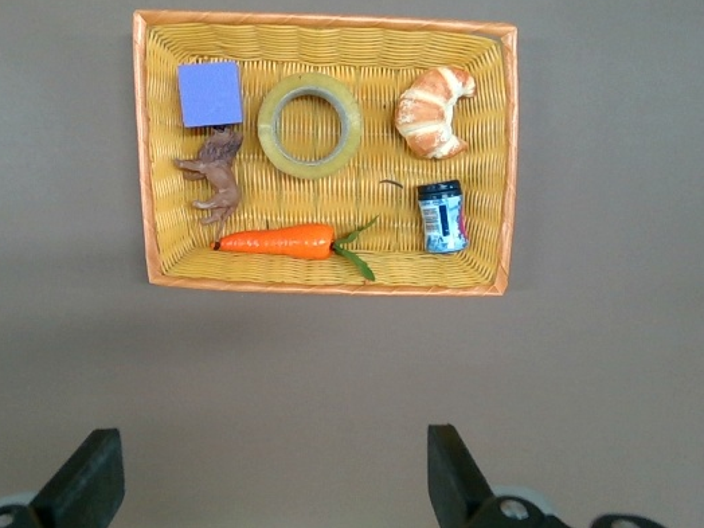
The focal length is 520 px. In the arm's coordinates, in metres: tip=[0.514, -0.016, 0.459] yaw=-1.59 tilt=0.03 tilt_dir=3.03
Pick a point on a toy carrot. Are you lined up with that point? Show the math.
Toy carrot: pixel (302, 242)
Spot straight below the gripper: (298, 243)
Error right in the picture ≈ 0.006 m
Error up in the picture ≈ 0.002 m
Picture right, in the arm's axes = (cos(yaw), sin(yaw)) = (cos(-1.59), sin(-1.59)) = (-0.019, -1.000)
Picture up, in the arm's axes = (-sin(yaw), cos(yaw)) = (1.000, -0.019)
Move = error right × picture right + error up × picture up = 0.006 × (-0.019, -1.000) + 0.002 × (1.000, -0.019) = (0.002, -0.006) m
Goal = tip + move = (0.514, -0.016) + (0.002, -0.006) = (0.516, -0.022) m
Length of the move = √(0.002² + (-0.006)²) = 0.006 m
Lined up (within 0.02 m)? 0.006 < 0.02, so yes
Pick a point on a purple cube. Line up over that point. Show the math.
Purple cube: pixel (210, 96)
Spot straight below the gripper: (298, 243)
Error right in the picture ≈ -0.085 m
Error up in the picture ≈ 0.158 m
Picture right, in the arm's axes = (cos(yaw), sin(yaw)) = (cos(-1.59), sin(-1.59)) = (-0.019, -1.000)
Picture up, in the arm's axes = (-sin(yaw), cos(yaw)) = (1.000, -0.019)
Move = error right × picture right + error up × picture up = -0.085 × (-0.019, -1.000) + 0.158 × (1.000, -0.019) = (0.160, 0.082) m
Goal = tip + move = (0.514, -0.016) + (0.160, 0.082) = (0.674, 0.066) m
Length of the move = √(0.160² + 0.082²) = 0.180 m
Already lined up (within 0.02 m)? 0.180 ≥ 0.02, so no
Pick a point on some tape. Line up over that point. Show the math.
Tape: pixel (321, 85)
Spot straight below the gripper: (298, 243)
Error right in the picture ≈ 0.029 m
Error up in the picture ≈ 0.171 m
Picture right, in the arm's axes = (cos(yaw), sin(yaw)) = (cos(-1.59), sin(-1.59)) = (-0.019, -1.000)
Picture up, in the arm's axes = (-sin(yaw), cos(yaw)) = (1.000, -0.019)
Move = error right × picture right + error up × picture up = 0.029 × (-0.019, -1.000) + 0.171 × (1.000, -0.019) = (0.170, -0.032) m
Goal = tip + move = (0.514, -0.016) + (0.170, -0.032) = (0.684, -0.048) m
Length of the move = √(0.170² + (-0.032)²) = 0.173 m
Already lined up (within 0.02 m)? 0.173 ≥ 0.02, so no
